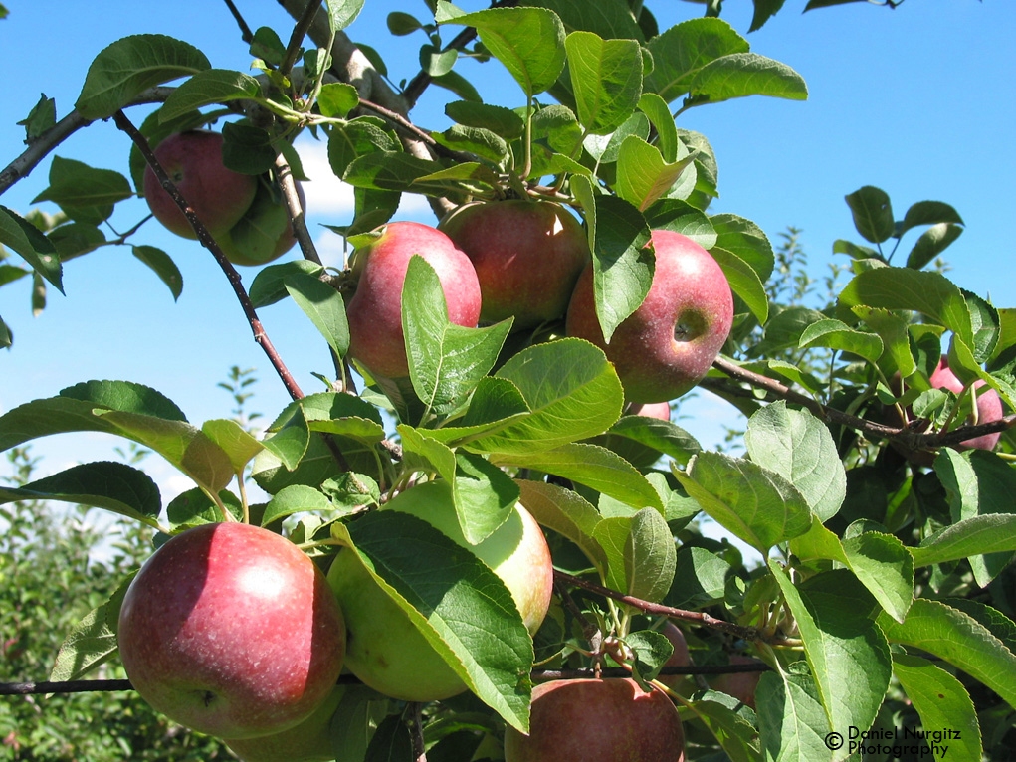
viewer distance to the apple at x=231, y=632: 0.42 m.
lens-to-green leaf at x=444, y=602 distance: 0.42 m.
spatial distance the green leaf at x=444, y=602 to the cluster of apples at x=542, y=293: 0.19 m.
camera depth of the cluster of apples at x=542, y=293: 0.57 m.
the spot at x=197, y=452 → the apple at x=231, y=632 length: 0.06 m.
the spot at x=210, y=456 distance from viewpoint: 0.45 m.
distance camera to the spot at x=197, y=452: 0.45 m.
